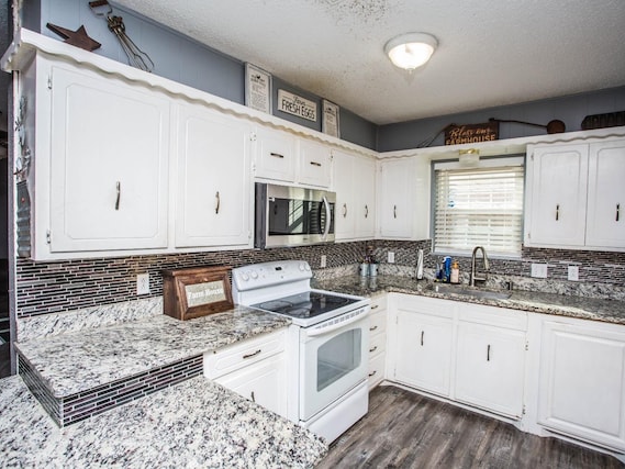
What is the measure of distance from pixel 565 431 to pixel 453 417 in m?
0.71

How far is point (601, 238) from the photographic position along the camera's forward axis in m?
2.47

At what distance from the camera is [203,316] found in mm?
2027

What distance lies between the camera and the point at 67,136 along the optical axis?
149cm

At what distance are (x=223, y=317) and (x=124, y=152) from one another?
1.01 meters

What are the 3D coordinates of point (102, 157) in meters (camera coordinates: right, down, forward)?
(-0.94, -0.34, 1.60)

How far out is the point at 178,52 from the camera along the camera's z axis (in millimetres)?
2081

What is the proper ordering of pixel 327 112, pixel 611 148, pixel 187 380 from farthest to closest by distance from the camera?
pixel 327 112, pixel 611 148, pixel 187 380

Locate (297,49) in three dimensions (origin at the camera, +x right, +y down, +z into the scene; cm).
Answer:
(-9, -115, 220)

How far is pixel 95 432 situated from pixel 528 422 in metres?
2.68

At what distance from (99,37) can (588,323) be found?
10.7 feet

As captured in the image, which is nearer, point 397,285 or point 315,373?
point 315,373

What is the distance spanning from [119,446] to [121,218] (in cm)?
100

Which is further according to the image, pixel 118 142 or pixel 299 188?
pixel 299 188

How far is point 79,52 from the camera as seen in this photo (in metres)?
1.48

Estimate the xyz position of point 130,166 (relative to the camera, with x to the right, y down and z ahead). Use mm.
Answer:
(-864, -323, 1692)

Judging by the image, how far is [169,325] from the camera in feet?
6.12

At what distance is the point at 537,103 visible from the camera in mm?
2926

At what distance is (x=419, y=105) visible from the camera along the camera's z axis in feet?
10.3

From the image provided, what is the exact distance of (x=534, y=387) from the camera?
2438 mm

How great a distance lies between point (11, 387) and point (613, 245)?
137 inches

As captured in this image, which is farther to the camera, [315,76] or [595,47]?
[315,76]

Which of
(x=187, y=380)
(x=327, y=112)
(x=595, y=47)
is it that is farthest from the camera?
(x=327, y=112)
